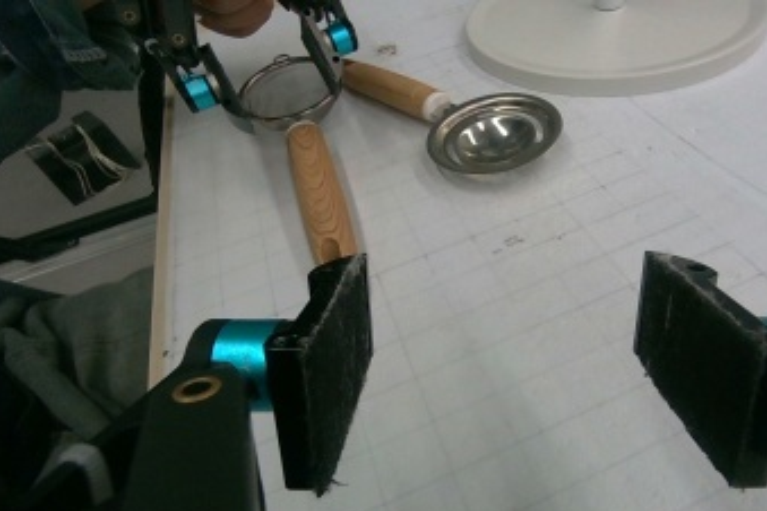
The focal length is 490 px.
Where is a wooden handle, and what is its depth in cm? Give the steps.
Location: (322, 206)
Endpoints: (296, 197), (340, 185)
Apparent size = sqrt((340 - 296)^2 + (197 - 185)^2) = 46 px
Actual size ≈ 2.2 cm
Depth = focal length * actual size / apparent size = 490 * 2.2 / 46 = 23.4 cm
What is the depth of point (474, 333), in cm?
19.5
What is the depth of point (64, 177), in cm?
149.4
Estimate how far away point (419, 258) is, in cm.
22.7
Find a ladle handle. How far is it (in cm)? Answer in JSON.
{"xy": [399, 91], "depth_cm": 29.9}
